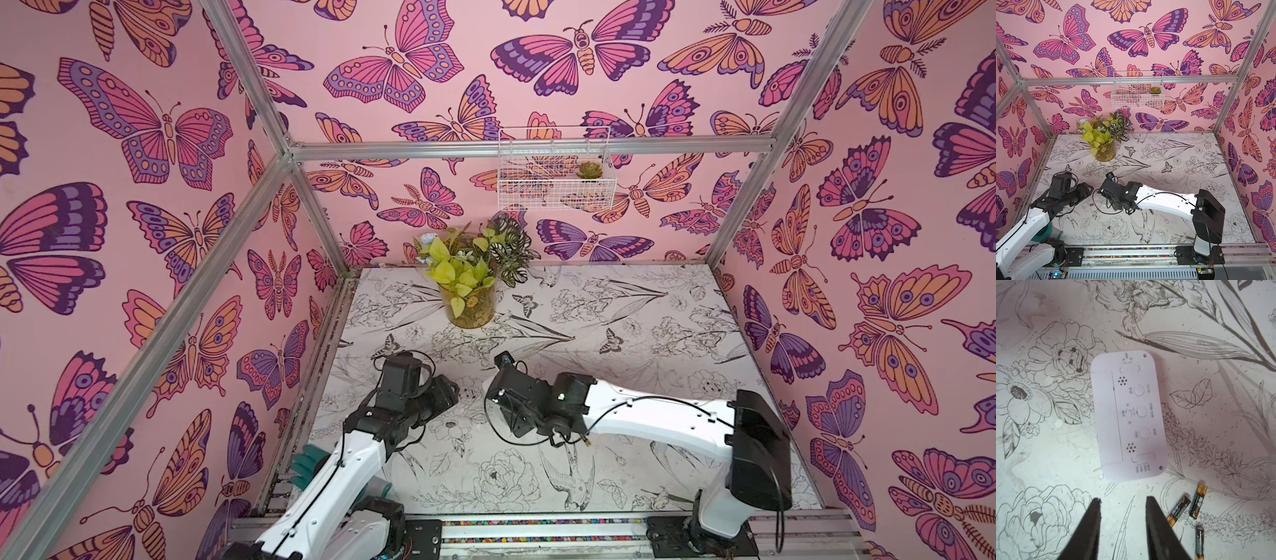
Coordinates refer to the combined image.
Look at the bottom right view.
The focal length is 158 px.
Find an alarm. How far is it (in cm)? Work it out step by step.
Location: (1128, 414)
Edge pixels: (1095, 420), (1161, 411)
Apparent size = √((1161 - 1095)² + (420 - 411)²) = 67 px
Physical size ≈ 7.5 cm
Depth = focal length × physical size / apparent size = 158 × 7.5 / 67 = 17.7 cm
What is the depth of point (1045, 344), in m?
0.223
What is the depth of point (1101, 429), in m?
0.172
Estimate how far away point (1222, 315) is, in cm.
24.7
